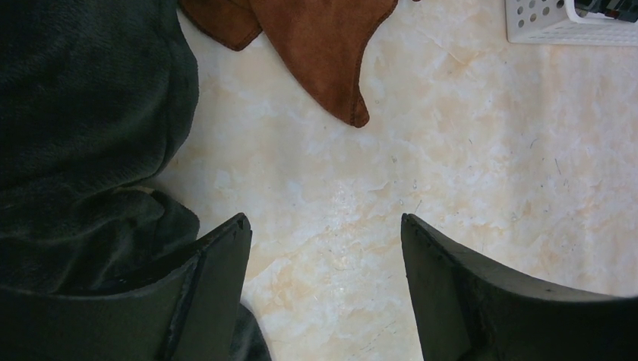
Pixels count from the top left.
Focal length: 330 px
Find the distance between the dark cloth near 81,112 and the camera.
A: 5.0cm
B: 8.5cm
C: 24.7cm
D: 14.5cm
D

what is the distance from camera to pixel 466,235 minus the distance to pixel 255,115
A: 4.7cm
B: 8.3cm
B

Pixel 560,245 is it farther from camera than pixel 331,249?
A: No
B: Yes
B

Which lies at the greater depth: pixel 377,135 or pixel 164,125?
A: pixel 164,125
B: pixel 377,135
B

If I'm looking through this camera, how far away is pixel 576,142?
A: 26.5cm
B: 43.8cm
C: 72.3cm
B

